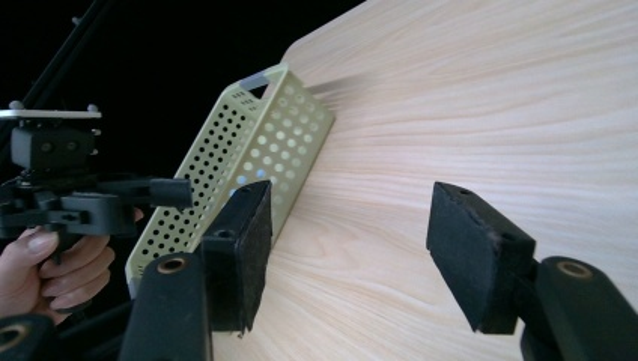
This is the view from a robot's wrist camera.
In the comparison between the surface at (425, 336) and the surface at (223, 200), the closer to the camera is the surface at (425, 336).
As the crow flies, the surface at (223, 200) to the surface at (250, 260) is 9.6 inches.
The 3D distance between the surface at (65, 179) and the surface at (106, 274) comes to 3.4 inches.
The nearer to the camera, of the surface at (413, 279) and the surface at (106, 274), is the surface at (413, 279).
